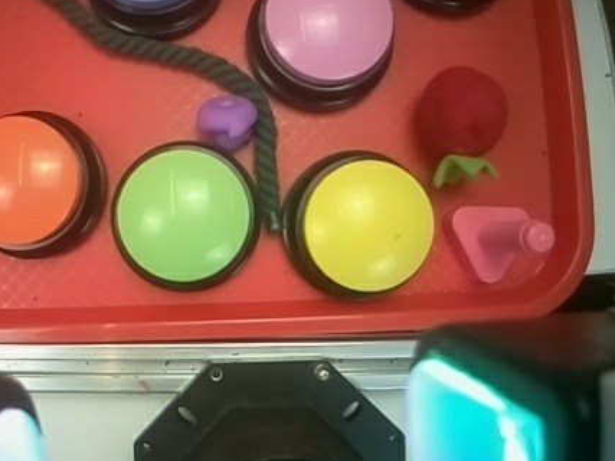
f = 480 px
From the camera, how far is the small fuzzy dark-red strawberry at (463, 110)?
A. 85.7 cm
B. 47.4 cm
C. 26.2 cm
C

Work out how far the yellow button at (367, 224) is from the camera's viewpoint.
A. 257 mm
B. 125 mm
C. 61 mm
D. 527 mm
A

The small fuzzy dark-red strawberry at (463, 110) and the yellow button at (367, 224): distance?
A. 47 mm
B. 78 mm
B

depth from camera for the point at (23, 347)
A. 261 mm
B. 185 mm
A

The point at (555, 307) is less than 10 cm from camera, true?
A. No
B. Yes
A

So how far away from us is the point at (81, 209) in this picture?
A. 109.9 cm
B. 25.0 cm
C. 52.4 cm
B

